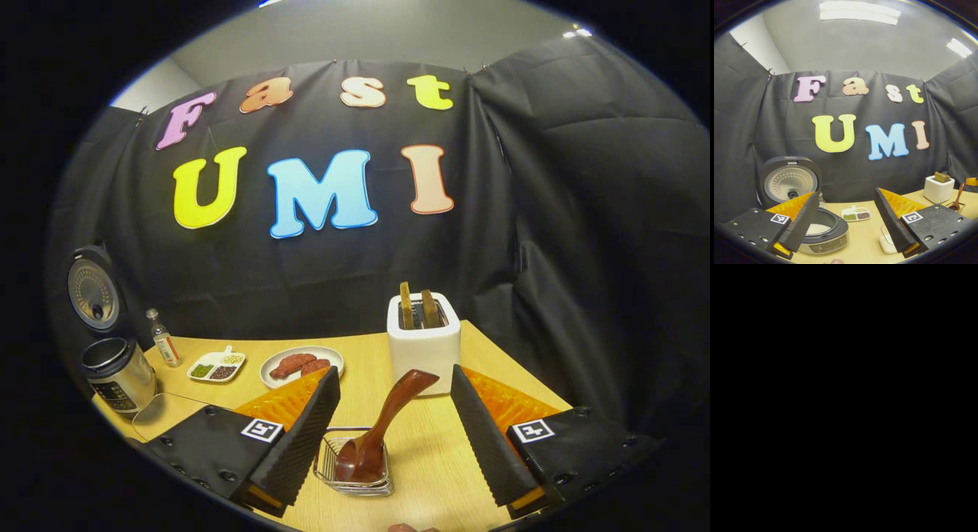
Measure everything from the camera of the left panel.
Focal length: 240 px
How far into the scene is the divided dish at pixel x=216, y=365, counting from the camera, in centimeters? approximately 49.3 cm
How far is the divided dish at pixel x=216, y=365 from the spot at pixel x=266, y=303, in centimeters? approximately 29.0 cm
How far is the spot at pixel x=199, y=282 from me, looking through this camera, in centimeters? approximately 69.1 cm
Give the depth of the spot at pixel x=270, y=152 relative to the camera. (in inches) approximately 26.6 in
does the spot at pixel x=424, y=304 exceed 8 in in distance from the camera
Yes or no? yes
